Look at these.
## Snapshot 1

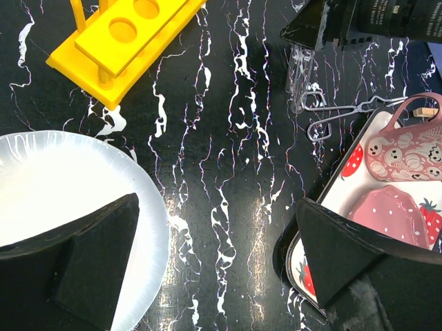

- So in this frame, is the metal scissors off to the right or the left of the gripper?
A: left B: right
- B
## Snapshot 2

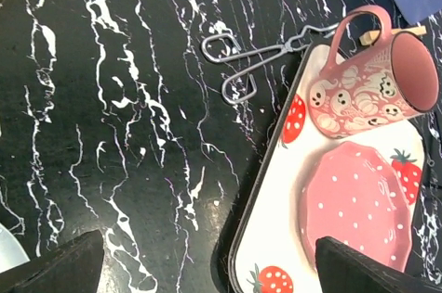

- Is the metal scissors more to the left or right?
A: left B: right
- B
